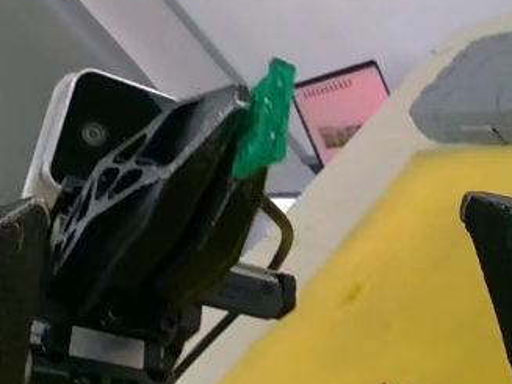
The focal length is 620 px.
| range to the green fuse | 5 inches |
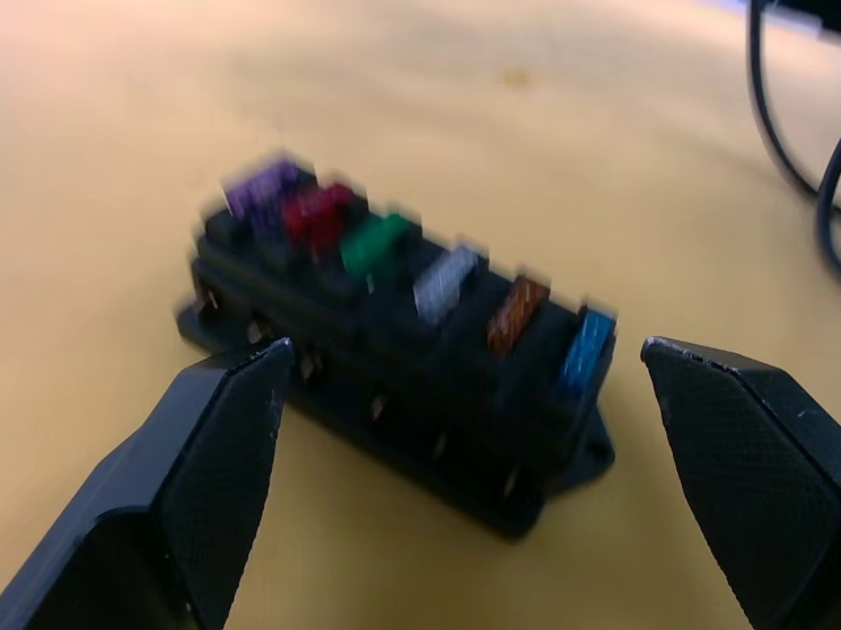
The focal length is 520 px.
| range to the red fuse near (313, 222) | 5 inches |
